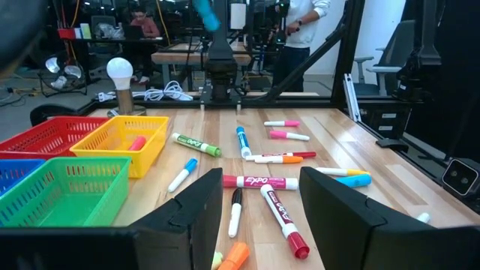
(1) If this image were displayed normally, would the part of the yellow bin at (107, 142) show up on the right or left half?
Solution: left
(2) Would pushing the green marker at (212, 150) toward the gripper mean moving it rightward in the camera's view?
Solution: yes
